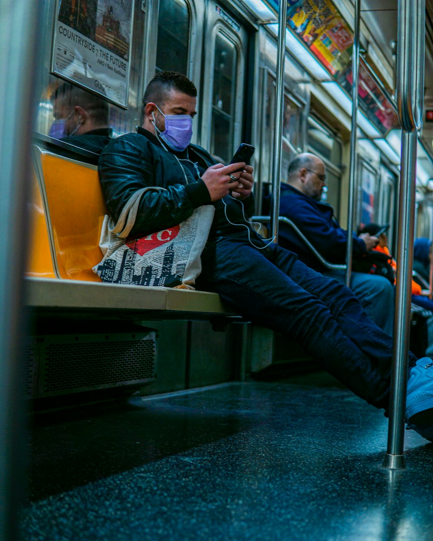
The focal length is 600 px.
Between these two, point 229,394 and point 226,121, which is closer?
point 229,394

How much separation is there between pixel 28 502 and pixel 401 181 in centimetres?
127

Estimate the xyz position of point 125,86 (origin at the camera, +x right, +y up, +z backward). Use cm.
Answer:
(-44, 89, -290)

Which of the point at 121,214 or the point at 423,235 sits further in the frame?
the point at 423,235

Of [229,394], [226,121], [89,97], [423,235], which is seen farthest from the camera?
[423,235]

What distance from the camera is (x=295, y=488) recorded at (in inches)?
56.3

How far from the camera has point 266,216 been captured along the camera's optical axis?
12.6ft

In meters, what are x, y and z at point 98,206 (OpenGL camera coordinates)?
(-0.48, 0.26, -2.40)

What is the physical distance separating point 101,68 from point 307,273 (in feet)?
4.32

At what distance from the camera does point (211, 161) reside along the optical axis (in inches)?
113

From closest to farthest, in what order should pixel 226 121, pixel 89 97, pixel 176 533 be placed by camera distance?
pixel 176 533, pixel 89 97, pixel 226 121

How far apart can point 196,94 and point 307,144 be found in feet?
9.77

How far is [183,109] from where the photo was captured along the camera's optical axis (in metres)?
2.66

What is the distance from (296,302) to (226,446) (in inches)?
22.4

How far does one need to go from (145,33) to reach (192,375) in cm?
189

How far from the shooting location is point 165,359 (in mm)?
3219

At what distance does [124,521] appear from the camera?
1.16m

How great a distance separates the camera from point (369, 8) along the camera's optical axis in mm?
4832

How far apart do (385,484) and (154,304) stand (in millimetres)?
807

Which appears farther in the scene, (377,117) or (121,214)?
(377,117)

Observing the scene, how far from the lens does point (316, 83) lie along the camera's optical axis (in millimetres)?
5637

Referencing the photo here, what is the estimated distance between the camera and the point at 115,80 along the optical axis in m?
2.82

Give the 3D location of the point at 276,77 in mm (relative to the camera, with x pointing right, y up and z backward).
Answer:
(276, 884, -2730)
